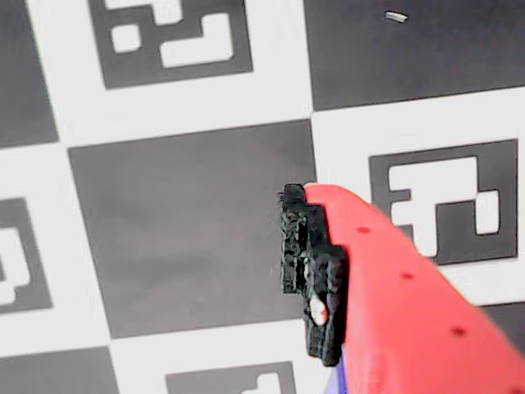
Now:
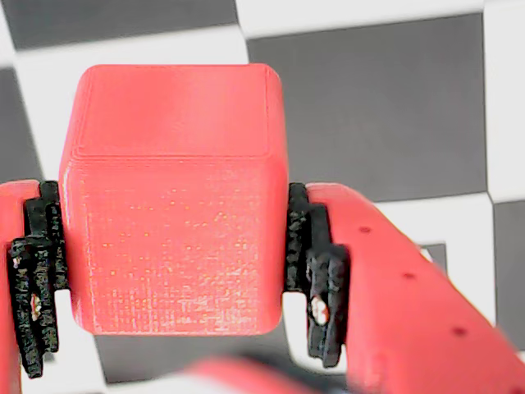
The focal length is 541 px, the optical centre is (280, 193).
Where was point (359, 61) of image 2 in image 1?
out of view
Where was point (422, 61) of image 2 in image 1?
out of view
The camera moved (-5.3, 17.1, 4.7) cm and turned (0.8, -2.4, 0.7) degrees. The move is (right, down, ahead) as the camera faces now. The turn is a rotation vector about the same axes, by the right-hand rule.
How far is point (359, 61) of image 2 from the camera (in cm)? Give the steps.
Same point in image 1: out of view, so can't triangulate
Estimated depth ≈ 16.8 cm
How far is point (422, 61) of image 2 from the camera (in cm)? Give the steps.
Same point in image 1: out of view, so can't triangulate
Estimated depth ≈ 16.7 cm
